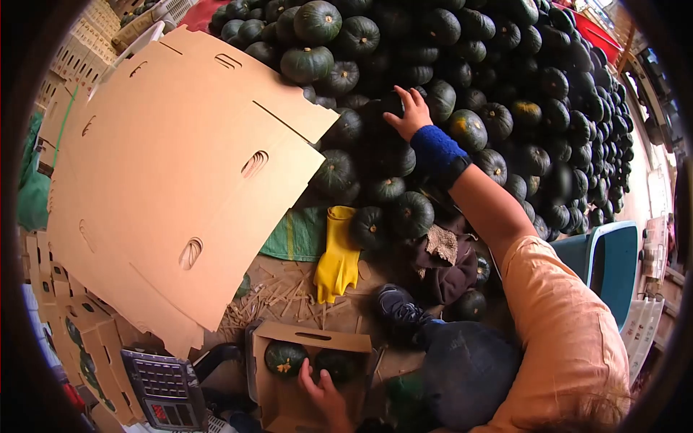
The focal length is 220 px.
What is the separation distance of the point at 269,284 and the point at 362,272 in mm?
253

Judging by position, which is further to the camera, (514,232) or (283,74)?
(283,74)

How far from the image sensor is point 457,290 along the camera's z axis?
484 millimetres

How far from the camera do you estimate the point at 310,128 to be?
35.8cm

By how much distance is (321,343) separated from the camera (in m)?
0.389

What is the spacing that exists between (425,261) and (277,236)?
37.5 centimetres

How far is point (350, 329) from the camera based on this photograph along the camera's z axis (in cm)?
53.6

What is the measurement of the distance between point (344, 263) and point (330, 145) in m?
0.280

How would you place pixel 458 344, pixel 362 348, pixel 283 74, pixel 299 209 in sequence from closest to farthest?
pixel 458 344 < pixel 283 74 < pixel 362 348 < pixel 299 209

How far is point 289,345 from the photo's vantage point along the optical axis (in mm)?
396

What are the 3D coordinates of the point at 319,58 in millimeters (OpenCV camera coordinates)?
(-62, -274, 321)

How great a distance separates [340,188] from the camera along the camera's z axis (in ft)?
1.530

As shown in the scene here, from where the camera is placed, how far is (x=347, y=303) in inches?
21.43

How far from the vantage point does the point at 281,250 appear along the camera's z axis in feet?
1.825

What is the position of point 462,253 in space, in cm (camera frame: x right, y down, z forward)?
(26.0, 9.7, 48.2)

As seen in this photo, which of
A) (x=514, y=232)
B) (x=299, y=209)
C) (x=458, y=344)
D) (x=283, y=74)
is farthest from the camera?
(x=299, y=209)

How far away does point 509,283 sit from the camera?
22.0 centimetres

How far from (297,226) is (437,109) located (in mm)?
442

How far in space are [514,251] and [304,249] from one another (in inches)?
18.60

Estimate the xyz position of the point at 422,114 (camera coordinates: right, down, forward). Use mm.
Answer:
(129, -184, 372)

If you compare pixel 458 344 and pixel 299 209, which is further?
pixel 299 209

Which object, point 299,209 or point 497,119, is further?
point 299,209

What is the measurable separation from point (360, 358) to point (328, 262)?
0.784 ft
